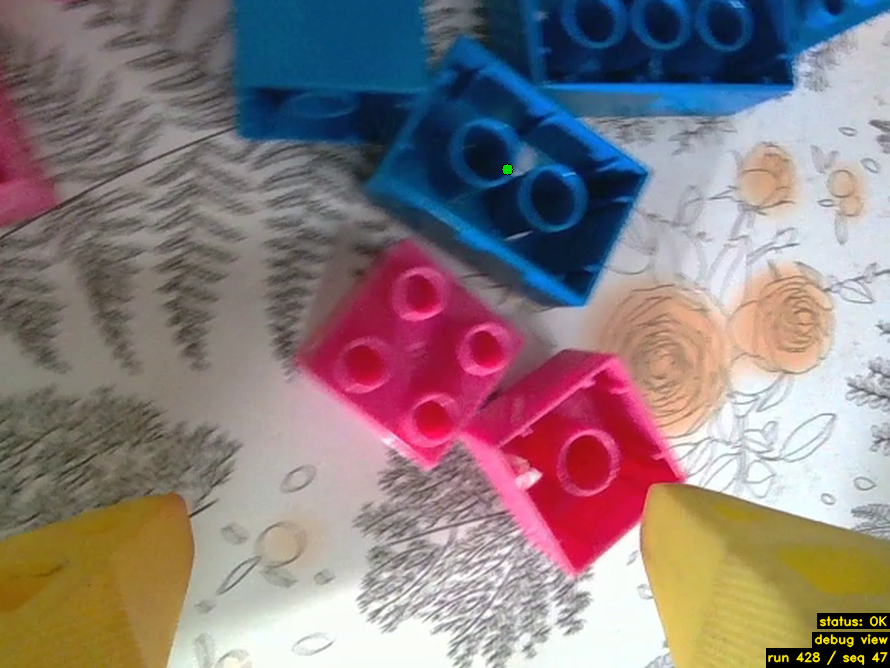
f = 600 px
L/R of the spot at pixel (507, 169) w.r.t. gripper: Right
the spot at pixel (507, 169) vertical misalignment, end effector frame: 45mm up
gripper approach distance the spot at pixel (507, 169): 44mm
